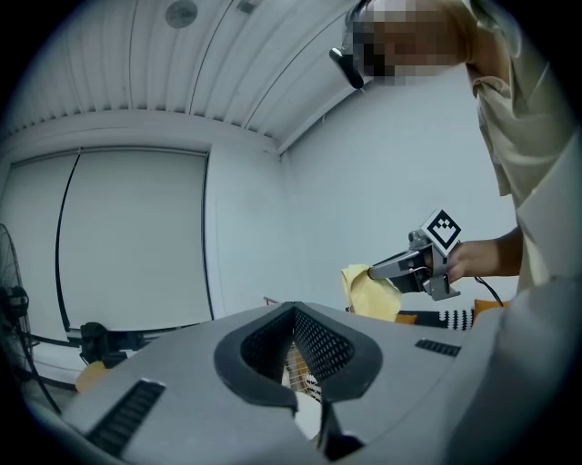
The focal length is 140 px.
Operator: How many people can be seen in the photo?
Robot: There is one person in view.
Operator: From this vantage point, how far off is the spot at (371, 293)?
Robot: around 0.23 metres
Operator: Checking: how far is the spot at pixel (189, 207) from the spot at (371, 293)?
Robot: around 1.68 metres
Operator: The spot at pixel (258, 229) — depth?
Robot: around 1.54 metres
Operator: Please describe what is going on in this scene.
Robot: A person on the right works in a white-walled room, holding a gripper device that has a yellow item in its jaws. Another gripper's dark jaws are in the foreground, and a large covered window and part of a fan are on the left.
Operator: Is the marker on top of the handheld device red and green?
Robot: No, it's black and white.
